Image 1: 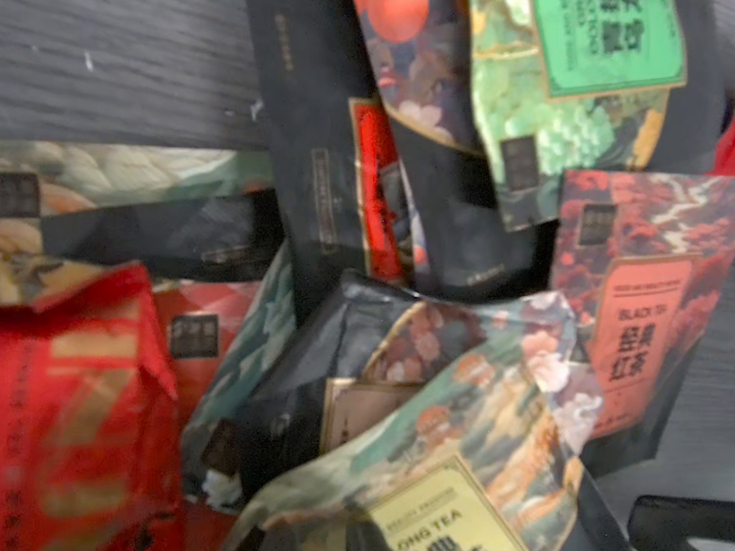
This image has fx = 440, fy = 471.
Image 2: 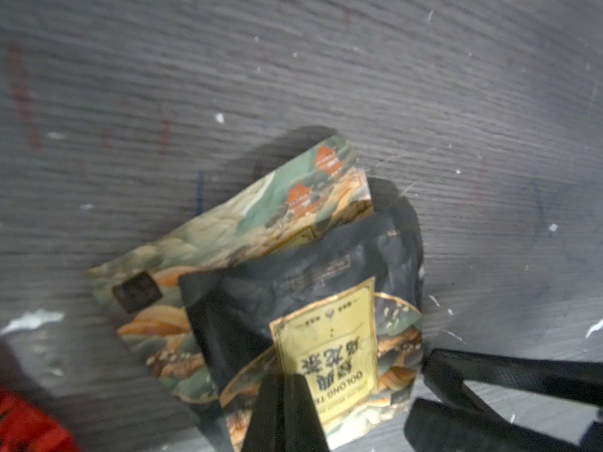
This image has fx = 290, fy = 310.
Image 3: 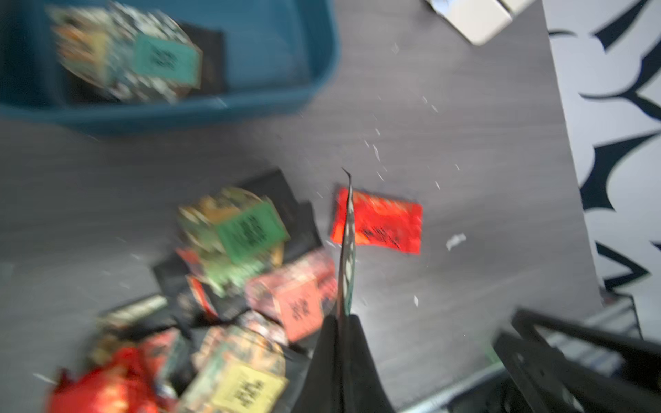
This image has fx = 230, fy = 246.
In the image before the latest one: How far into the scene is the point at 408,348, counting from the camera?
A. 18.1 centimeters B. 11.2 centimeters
B
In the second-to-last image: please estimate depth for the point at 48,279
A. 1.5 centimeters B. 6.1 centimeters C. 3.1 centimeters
B
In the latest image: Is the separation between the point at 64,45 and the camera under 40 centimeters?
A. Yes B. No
A
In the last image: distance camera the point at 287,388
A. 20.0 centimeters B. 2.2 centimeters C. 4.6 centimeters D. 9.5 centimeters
A
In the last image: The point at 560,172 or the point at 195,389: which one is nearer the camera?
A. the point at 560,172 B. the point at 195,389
B
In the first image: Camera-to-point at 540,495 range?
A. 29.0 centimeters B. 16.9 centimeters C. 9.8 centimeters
C
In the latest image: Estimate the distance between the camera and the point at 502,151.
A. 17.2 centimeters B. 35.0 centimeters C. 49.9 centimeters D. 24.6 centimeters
B
